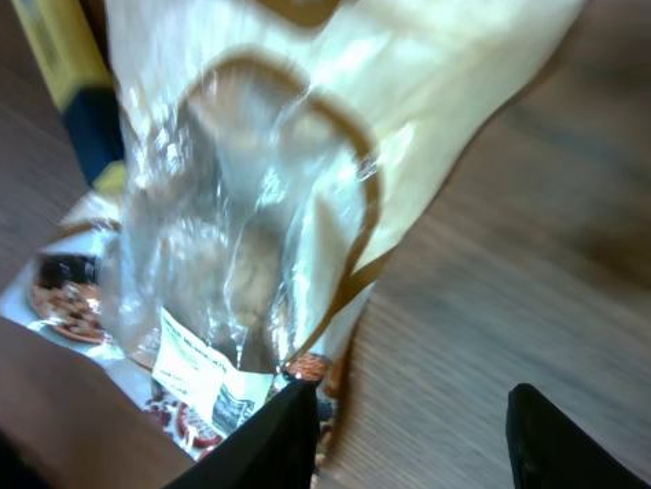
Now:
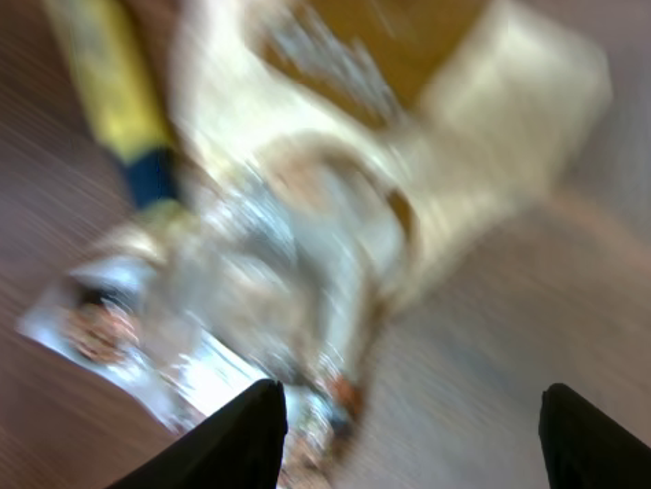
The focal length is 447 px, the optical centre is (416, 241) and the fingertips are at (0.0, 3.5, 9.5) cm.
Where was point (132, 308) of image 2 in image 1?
[100, 282]
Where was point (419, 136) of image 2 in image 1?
[345, 13]
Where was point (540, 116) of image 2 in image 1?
out of view
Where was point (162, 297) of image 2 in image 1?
[117, 264]
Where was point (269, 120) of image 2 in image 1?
[192, 41]
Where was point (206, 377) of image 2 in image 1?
[178, 363]
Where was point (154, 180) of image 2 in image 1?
[105, 141]
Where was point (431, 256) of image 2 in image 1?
[395, 171]
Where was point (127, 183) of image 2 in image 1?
[71, 143]
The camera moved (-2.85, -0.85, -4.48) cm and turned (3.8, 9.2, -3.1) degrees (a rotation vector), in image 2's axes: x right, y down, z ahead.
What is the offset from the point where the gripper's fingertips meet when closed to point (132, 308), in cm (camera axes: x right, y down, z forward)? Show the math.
Match in image 1: (100, 282)
Lens distortion: small
With the camera's turn undone = (100, 282) rotated by (-3.8, -9.2, 3.1) degrees = (-29, 298)
Shift in x = -29 - 132 = -161 px
Pixels from centre = -29 - 416 = -445 px
Depth = (focal length × move right - pixels from centre × move ahead) / shift = (447 × (-2.85) - (-445) × (-4.48)) / (-161) = (-1273.95 - 1993.6) / (-161) = -3267.55 / (-161) = 20.3 cm
Right of the camera ≈ -13.1 cm
Down from the camera ≈ 3.1 cm
Offset = (right, down, depth) - fingertips = (-13.1, 3.1, 20.3) - (0.0, 3.5, 9.5) = (-13.1, -0.4, 10.8) cm
Between the fingers? no
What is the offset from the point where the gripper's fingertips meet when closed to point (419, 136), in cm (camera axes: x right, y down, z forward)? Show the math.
Match in image 1: (345, 13)
Lens distortion: small
With the camera's turn undone = (345, 13) rotated by (-3.8, -9.2, 3.1) degrees = (284, 36)
Shift in x = 284 - 419 = -135 px
Pixels from centre = 284 - 416 = -132 px
Depth = (focal length × move right - pixels from centre × move ahead) / shift = (447 × (-2.85) - (-132) × (-4.48)) / (-135) = (-1273.95 - 591.36) / (-135) = -1865.31 / (-135) = 13.8 cm
Right of the camera = (x - centre x) × depth / focal length = (419 - 416) × 13.8 / 447 = 0.1 cm
Down from the camera = (y - centre y) × depth / focal length = (136 - 241) × 13.8 / 447 = -3.2 cm
Offset = (right, down, depth) - fingertips = (0.1, -3.2, 13.8) - (0.0, 3.5, 9.5) = (0.1, -6.7, 4.3) cm
Between the fingers? no
